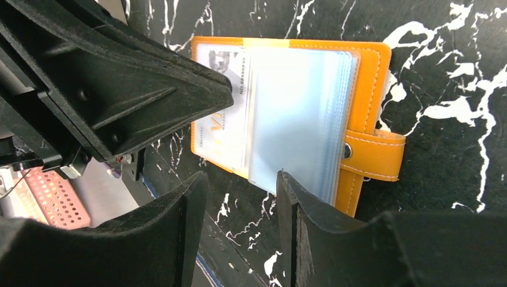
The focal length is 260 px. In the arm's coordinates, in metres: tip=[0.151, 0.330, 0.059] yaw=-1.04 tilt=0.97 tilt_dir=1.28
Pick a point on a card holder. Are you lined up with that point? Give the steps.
Card holder: at (257, 137)
Spot straight below the gripper: (274, 165)
Error right in the picture ≈ -0.015 m
Error up in the picture ≈ 0.017 m
Picture right, in the arm's axes = (cos(yaw), sin(yaw)) = (cos(-1.04), sin(-1.04)) = (0.506, -0.862)
Picture up, in the arm's axes = (-sin(yaw), cos(yaw)) = (0.862, 0.506)
Move = error right × picture right + error up × picture up = -0.015 × (0.506, -0.862) + 0.017 × (0.862, 0.506) = (0.007, 0.022) m
Goal = tip + move = (0.151, 0.330) + (0.007, 0.022) = (0.158, 0.352) m
Distance to move = √(0.007² + 0.022²) = 0.023 m
Lined up (within 0.02 m)? 0.023 ≥ 0.02, so no
